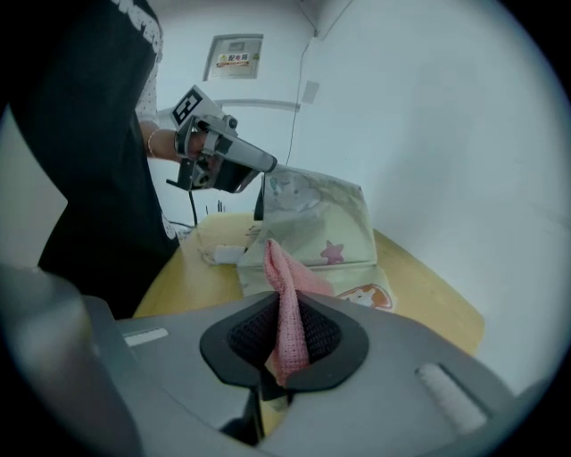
What's the depth of pixel [263, 108] in this frame?
[1] 64.9 cm
[2] 92.9 cm
[3] 132.9 cm
2
What's the depth of pixel [276, 137] in this frame?
[1] 206.8 cm
[2] 106.8 cm
2
What's the depth of pixel [252, 137] in this frame?
[1] 185.5 cm
[2] 103.4 cm
2
What's the depth of pixel [185, 152] in this frame?
[1] 14.5 cm
[2] 26.1 cm
1
What's the depth of pixel [404, 216] in this frame?
[1] 21.7 cm
[2] 33.7 cm
2
What's the depth of pixel [221, 145] in this frame?
[1] 15.1 cm
[2] 7.5 cm
1
